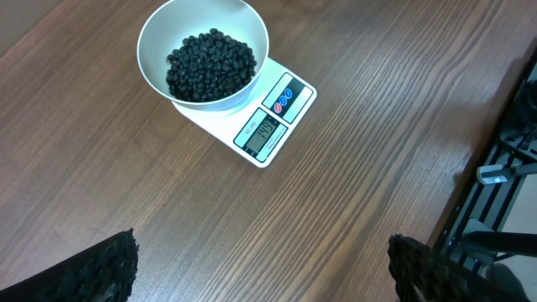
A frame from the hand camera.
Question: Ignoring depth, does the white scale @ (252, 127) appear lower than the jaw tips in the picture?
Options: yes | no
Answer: no

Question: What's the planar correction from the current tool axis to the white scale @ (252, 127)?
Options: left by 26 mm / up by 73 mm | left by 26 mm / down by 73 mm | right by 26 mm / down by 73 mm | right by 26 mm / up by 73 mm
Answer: left by 26 mm / down by 73 mm

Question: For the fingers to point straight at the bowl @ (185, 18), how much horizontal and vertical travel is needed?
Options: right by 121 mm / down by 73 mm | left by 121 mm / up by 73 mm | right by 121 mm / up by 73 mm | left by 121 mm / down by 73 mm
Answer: left by 121 mm / up by 73 mm

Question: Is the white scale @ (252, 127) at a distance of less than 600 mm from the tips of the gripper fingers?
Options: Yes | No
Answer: Yes

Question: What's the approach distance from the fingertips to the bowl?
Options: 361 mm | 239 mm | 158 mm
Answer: 361 mm

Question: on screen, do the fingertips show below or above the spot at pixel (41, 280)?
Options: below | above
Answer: above

